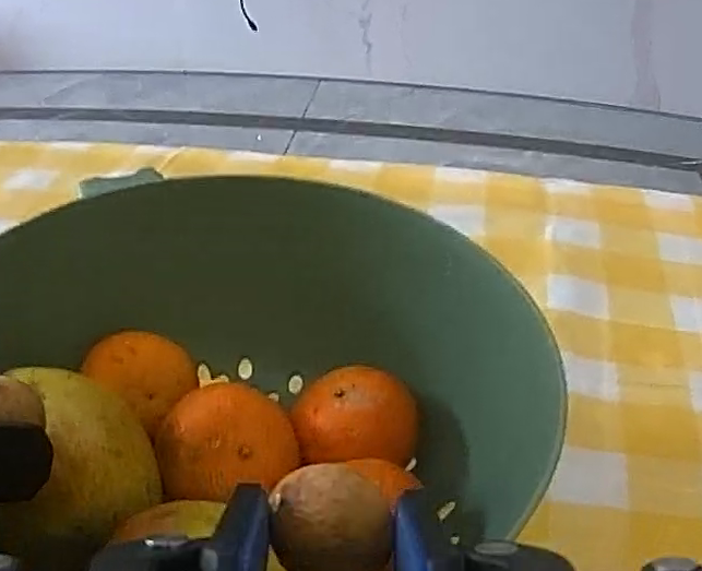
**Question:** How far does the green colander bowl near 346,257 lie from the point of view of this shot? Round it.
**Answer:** 29 centimetres.

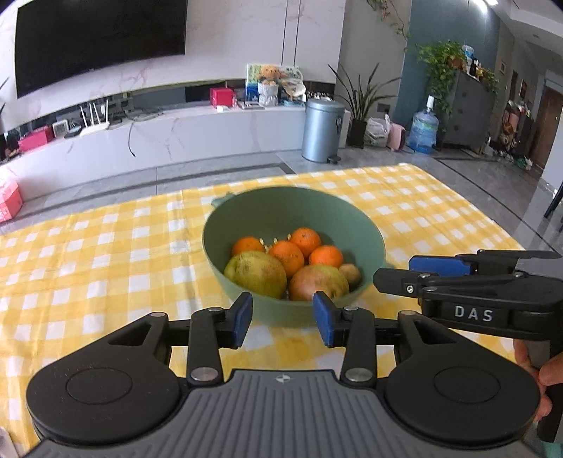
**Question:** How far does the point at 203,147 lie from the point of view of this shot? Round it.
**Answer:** 154 centimetres.

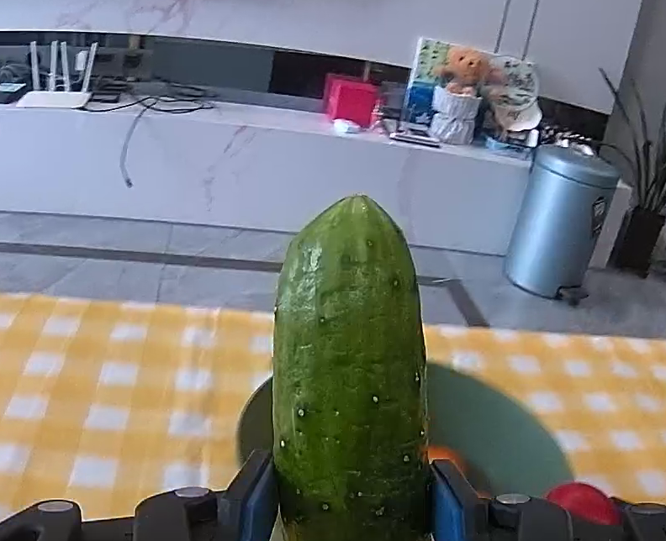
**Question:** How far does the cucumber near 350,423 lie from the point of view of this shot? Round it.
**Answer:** 12 centimetres.

